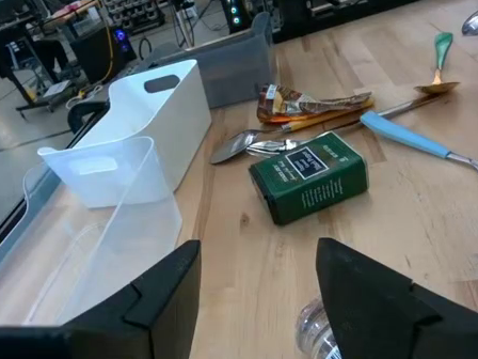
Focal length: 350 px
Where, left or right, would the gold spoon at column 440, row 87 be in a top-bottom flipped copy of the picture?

right

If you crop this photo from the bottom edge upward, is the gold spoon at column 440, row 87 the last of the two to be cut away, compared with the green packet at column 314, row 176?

yes

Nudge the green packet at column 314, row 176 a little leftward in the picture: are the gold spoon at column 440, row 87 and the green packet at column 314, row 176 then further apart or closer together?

further apart

